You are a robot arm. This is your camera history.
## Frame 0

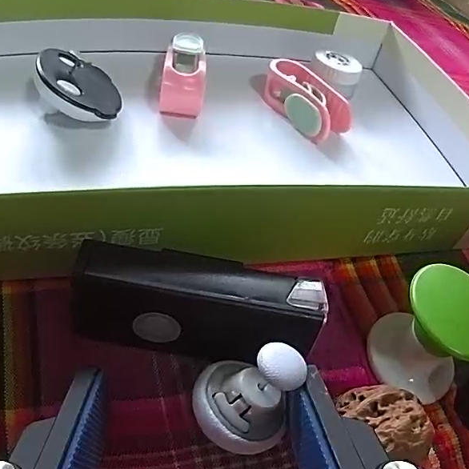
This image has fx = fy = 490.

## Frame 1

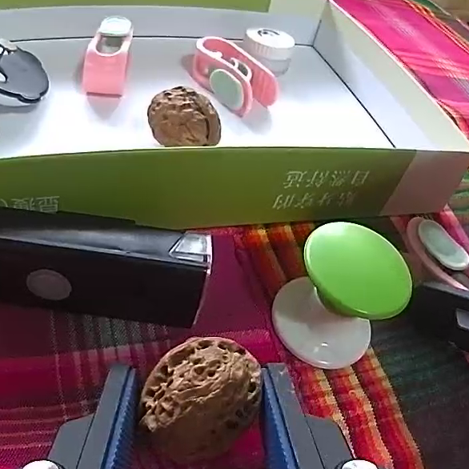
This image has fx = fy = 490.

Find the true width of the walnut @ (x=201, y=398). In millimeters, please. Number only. 35
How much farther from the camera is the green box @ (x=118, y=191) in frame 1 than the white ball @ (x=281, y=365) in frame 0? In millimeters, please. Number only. 35
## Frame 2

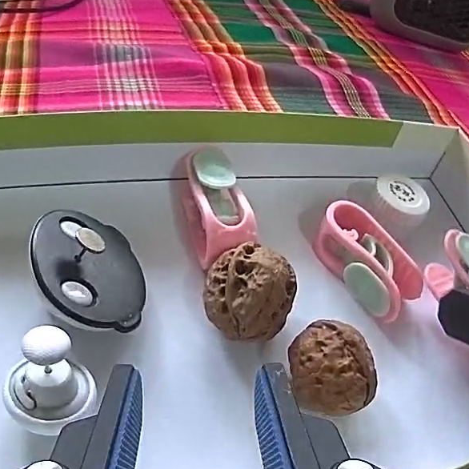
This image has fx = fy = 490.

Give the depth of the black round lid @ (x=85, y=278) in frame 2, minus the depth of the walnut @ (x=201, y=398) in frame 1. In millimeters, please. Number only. 32
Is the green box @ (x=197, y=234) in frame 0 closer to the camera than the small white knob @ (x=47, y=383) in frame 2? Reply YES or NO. NO.
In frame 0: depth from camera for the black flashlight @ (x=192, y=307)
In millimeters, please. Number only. 122
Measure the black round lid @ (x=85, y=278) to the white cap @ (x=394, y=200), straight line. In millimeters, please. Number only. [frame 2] 128
